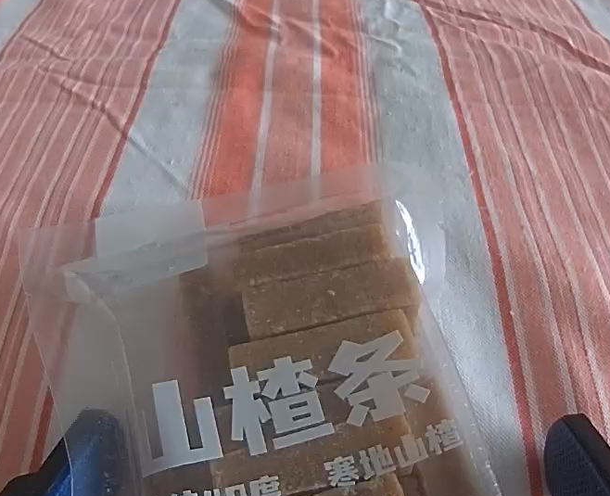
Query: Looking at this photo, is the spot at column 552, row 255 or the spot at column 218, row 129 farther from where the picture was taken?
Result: The spot at column 218, row 129
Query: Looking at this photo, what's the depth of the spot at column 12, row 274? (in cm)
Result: ~15.1 cm
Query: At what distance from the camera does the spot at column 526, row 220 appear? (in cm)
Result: ~15.6 cm
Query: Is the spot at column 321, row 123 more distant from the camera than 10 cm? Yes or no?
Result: Yes
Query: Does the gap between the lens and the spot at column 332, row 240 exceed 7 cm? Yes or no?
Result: Yes
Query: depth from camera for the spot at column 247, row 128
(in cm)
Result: ~18.4 cm
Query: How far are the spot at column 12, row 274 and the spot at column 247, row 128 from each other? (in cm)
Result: ~8.7 cm
